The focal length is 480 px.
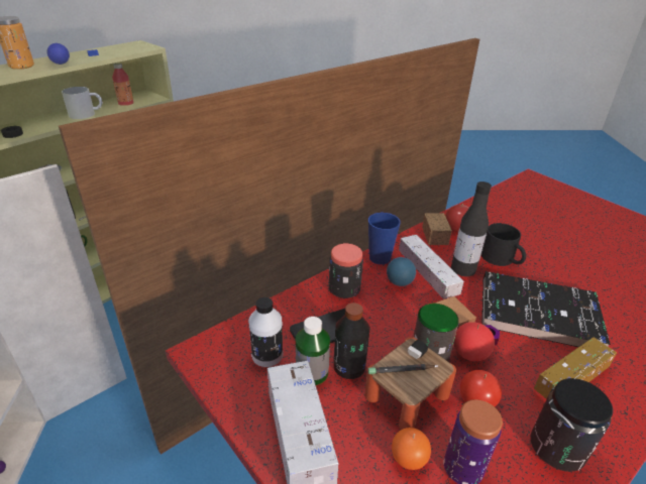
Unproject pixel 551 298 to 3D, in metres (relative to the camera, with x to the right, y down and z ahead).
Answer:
(0.498, 0.124, 1.044)

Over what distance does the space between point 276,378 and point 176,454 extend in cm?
94.8

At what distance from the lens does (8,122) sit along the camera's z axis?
66.44 inches

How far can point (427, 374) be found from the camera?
0.812 metres

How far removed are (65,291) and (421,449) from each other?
118.7cm

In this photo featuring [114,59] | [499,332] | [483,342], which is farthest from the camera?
[114,59]

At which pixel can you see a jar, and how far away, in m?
(345, 270), 1.014 m

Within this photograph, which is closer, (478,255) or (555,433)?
(555,433)

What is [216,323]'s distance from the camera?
1.417 metres

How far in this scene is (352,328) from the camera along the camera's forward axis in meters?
0.825

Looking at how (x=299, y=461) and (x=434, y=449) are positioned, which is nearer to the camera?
(x=299, y=461)

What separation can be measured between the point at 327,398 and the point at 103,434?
1.098m

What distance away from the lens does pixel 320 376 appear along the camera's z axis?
0.863 metres

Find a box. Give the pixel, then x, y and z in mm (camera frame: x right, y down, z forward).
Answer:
(436, 229), at (289, -32, 1220)

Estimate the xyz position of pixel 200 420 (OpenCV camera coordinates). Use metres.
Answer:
(-0.405, 0.591, 1.583)

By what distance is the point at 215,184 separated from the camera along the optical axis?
118.4 centimetres

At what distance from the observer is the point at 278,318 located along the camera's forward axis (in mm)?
866

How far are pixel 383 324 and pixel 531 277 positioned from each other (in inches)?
15.96

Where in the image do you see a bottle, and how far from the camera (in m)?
(471, 233), 1.071 m

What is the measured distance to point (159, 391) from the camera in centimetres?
139.7
